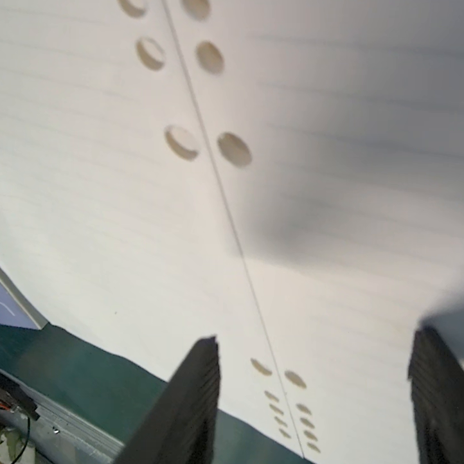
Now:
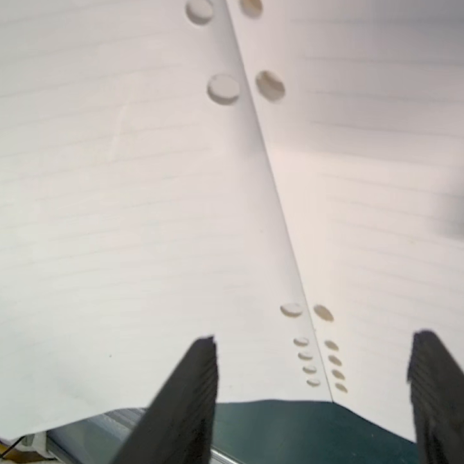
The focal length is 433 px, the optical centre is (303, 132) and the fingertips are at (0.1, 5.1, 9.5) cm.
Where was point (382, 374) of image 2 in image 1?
[352, 442]
